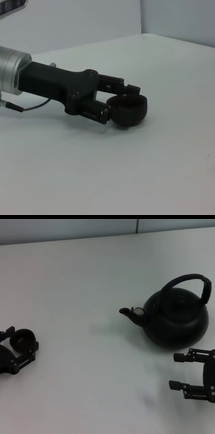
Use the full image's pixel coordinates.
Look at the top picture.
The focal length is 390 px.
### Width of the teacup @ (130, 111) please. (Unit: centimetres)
4.5 centimetres

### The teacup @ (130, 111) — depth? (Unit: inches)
18.2 inches

